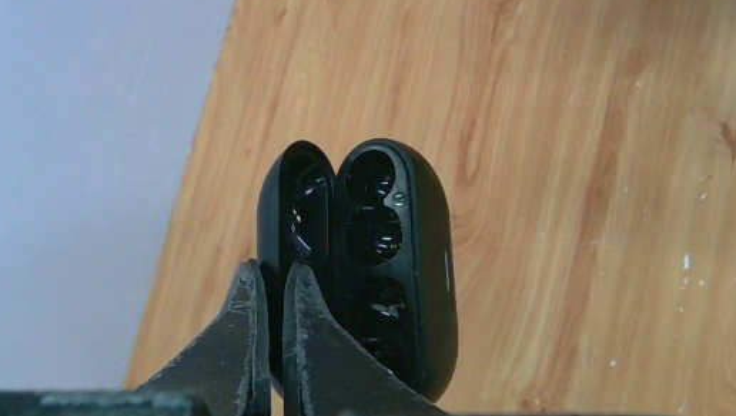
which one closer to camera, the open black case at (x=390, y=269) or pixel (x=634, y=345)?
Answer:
The open black case at (x=390, y=269)
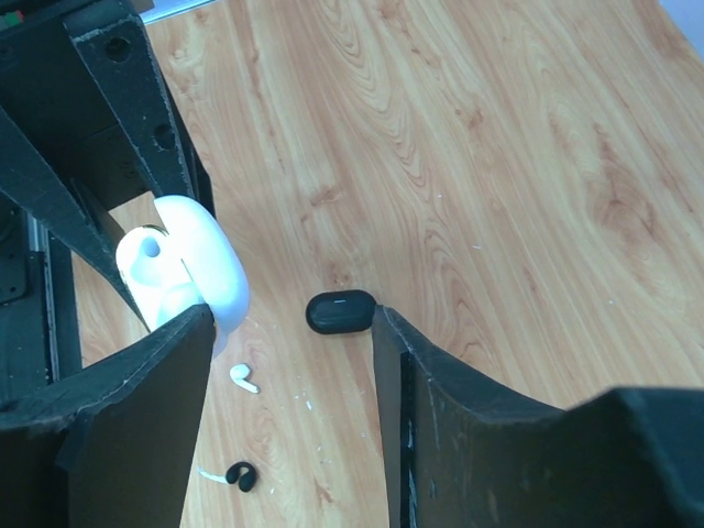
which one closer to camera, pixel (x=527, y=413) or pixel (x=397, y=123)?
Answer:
Pixel (x=527, y=413)
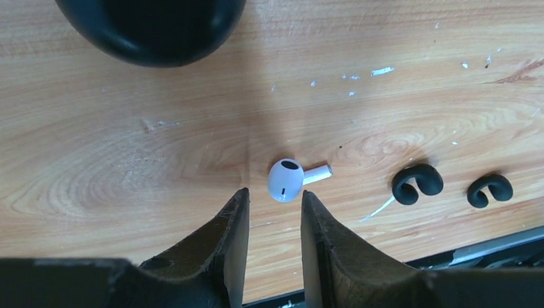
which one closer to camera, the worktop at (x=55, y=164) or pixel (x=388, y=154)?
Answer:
The worktop at (x=55, y=164)
